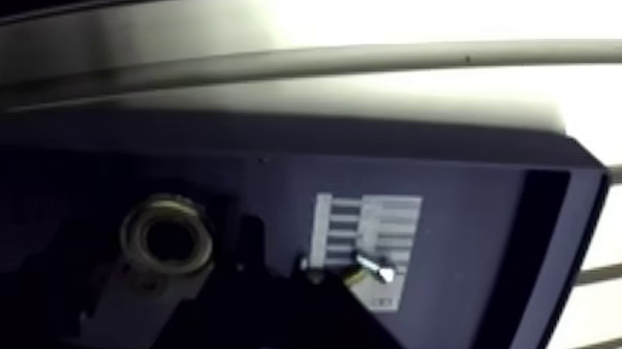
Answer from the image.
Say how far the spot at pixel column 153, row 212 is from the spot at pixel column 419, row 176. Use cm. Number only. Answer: 8.7
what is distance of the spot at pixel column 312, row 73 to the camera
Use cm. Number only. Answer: 17.0
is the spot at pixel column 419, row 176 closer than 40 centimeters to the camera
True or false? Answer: true
